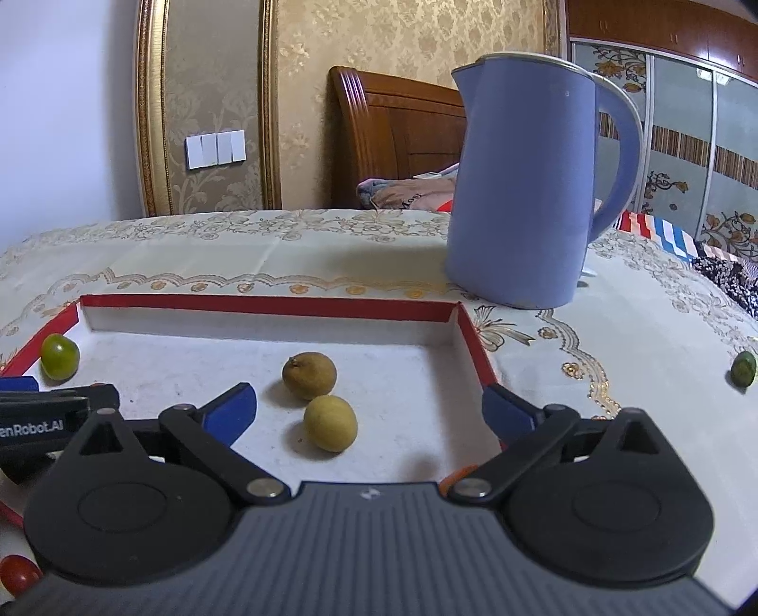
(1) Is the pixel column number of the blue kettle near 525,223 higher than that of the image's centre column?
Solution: Yes
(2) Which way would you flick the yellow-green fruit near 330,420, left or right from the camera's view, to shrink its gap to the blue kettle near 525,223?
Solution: Right
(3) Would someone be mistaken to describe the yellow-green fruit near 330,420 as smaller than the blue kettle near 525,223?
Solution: No
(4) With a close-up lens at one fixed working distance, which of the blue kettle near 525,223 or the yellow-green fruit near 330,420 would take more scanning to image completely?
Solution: The blue kettle
